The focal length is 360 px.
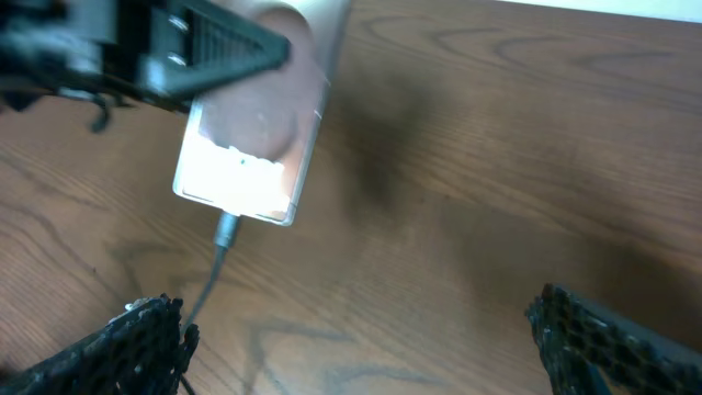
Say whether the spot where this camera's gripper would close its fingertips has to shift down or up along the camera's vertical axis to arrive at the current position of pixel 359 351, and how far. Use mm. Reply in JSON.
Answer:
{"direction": "down", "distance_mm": 110}

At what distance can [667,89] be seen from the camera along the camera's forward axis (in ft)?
1.35

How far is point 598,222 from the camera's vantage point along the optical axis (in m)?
0.35

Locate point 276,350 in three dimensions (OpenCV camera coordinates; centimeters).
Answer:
(-6.8, 14.9, 34.1)

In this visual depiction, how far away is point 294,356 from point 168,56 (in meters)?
0.27

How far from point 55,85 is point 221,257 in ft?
0.69

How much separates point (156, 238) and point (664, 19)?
0.71 meters

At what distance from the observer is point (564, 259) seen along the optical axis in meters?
0.34

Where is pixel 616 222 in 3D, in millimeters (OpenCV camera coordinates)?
(263, 26, 345)

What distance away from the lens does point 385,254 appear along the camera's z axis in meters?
0.37

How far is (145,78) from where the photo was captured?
0.637ft

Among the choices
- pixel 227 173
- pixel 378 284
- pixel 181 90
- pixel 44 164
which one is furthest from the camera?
pixel 44 164

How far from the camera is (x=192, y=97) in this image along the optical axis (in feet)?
0.72

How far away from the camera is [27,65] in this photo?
202 mm

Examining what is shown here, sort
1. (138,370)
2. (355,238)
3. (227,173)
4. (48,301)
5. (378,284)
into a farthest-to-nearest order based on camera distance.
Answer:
(48,301)
(355,238)
(378,284)
(227,173)
(138,370)

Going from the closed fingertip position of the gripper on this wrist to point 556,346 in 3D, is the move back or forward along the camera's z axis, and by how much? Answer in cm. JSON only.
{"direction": "back", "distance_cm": 1.7}

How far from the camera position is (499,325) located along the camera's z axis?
0.32 m

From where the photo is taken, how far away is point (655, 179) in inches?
14.14

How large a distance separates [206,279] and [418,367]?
0.787ft

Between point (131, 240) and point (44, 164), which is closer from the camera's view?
point (131, 240)

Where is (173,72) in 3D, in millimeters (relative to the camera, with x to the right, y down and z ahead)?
(-96, -68, 196)

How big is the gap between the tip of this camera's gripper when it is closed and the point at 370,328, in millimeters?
260

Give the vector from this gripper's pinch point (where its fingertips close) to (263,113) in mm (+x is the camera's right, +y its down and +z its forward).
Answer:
(-52, -86, 126)

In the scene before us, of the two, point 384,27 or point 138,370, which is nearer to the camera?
point 138,370

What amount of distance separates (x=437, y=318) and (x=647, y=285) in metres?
0.19

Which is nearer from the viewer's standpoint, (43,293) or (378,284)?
(378,284)

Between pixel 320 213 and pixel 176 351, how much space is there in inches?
12.40
